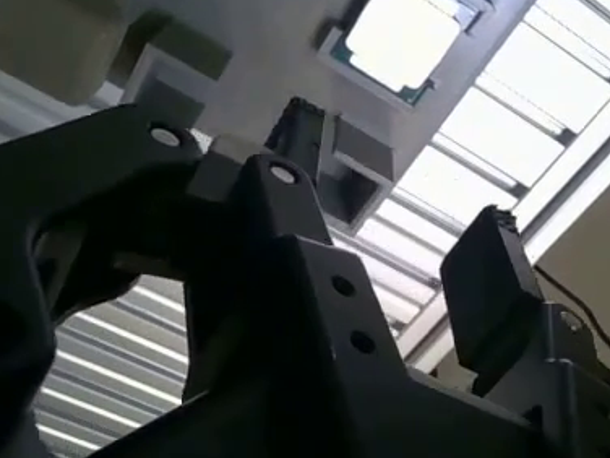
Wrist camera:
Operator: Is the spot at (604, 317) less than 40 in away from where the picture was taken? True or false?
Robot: False
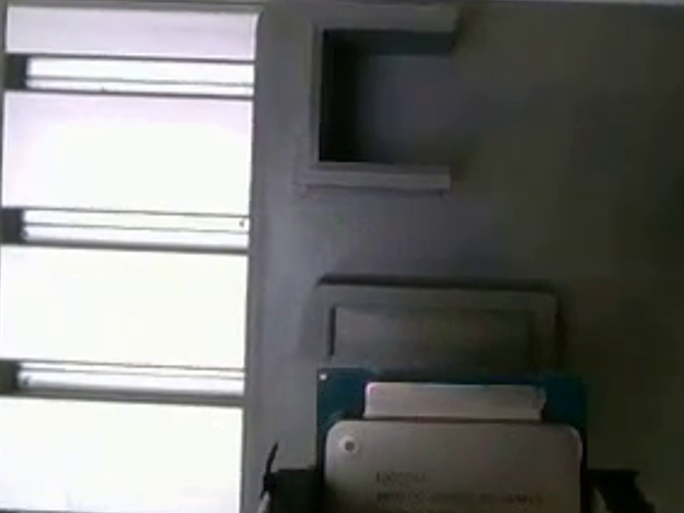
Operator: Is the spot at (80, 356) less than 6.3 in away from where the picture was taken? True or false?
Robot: False
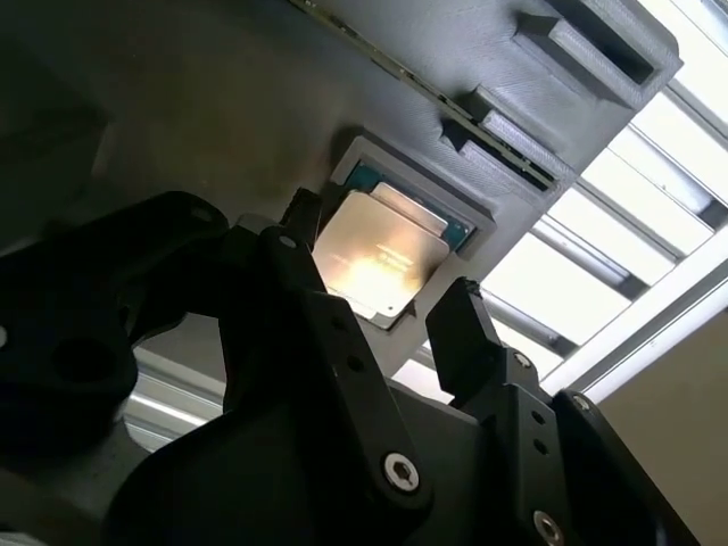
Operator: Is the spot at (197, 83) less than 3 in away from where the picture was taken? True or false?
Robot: False
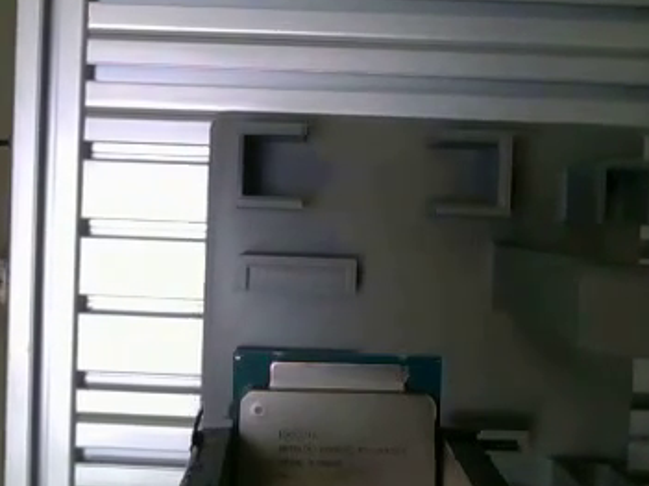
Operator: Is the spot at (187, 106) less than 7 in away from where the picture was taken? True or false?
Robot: False
